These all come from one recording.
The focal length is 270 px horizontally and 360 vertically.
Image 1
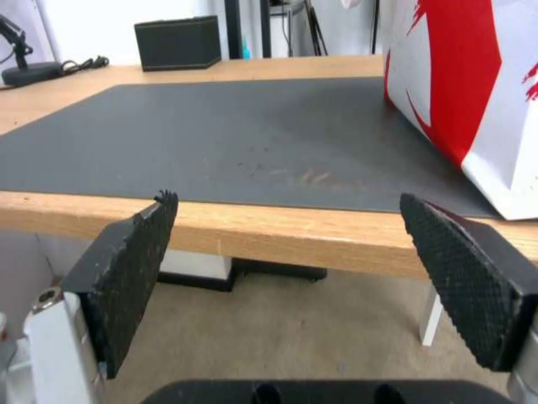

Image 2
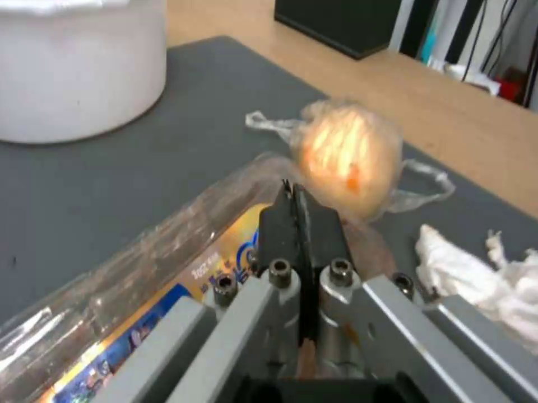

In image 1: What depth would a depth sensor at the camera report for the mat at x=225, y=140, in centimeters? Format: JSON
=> {"estimate_cm": 35.7}
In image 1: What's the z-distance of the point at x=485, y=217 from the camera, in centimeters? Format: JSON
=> {"estimate_cm": 20.6}
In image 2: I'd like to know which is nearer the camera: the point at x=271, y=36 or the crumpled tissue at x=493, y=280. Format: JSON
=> {"estimate": "crumpled tissue at x=493, y=280"}
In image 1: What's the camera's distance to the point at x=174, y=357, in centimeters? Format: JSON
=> {"estimate_cm": 108.0}
